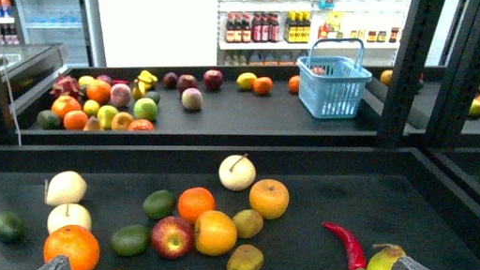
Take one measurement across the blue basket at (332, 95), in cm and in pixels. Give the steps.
Physical span ≈ 24.1 cm
Edges: (301, 78), (370, 78)
Apparent span = 370 − 301 = 69 px
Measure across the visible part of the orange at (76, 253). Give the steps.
Physical span ≈ 9.7 cm
Edges: (50, 234), (95, 266)
Apparent span = √((95 − 50)² + (266 − 234)²) = 55 px
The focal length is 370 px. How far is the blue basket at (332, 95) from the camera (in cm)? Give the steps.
Depth = focal length × physical span / apparent span = 370 × 24.1 / 69 = 129.2 cm
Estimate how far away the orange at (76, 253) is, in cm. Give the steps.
Depth = focal length × physical span / apparent span = 370 × 9.7 / 55 = 65.3 cm
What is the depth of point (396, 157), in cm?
97.3
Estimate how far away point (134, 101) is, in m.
1.477
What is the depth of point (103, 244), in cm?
76.1
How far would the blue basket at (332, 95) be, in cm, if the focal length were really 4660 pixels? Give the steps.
Depth = focal length × physical span / apparent span = 4660 × 24.1 / 69 = 1627.6 cm
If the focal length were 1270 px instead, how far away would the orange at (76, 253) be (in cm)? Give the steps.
Depth = focal length × physical span / apparent span = 1270 × 9.7 / 55 = 224.0 cm
